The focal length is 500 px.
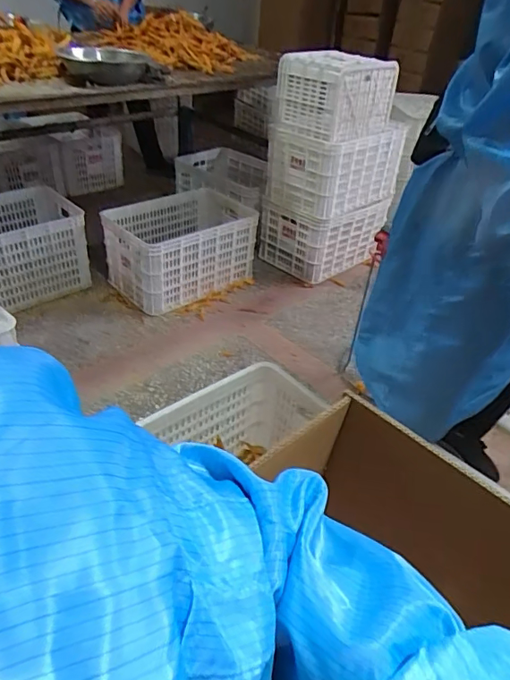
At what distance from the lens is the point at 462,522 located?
526 millimetres

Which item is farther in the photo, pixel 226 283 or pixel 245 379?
pixel 226 283

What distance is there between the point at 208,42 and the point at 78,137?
878 mm

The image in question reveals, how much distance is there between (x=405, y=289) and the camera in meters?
0.922

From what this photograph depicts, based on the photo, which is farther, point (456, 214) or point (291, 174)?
point (291, 174)

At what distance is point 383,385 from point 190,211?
132.7 cm

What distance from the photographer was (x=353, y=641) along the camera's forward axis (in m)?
0.278

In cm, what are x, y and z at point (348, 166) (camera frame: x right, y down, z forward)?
(32.6, -60.4, 174.5)

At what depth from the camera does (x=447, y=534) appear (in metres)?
0.532

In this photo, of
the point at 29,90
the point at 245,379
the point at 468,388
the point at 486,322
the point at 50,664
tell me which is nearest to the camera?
the point at 50,664

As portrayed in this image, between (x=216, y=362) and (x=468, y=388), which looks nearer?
(x=468, y=388)

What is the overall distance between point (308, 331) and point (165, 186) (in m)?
1.453

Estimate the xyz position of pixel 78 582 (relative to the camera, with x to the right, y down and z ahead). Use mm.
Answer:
(-62, 85, 175)

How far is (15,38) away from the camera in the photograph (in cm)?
150.4

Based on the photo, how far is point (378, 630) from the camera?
0.283 meters

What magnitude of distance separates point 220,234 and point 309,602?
1580 millimetres

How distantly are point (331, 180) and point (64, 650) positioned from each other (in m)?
1.772

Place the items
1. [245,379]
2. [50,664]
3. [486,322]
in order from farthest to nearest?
[245,379], [486,322], [50,664]

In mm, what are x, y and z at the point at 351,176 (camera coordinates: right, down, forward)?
(348, -591, 1811)

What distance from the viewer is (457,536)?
1.731 ft

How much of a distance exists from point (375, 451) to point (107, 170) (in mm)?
2331

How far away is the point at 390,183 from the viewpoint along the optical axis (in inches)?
80.28

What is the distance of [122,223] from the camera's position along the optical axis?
6.045 ft
